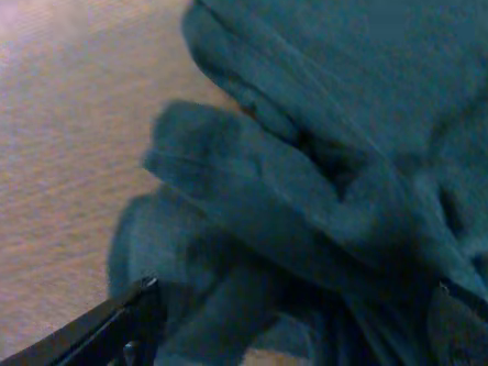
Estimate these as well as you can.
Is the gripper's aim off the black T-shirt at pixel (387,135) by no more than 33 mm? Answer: Nope.
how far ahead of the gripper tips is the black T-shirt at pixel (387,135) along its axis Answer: 4.9 cm.
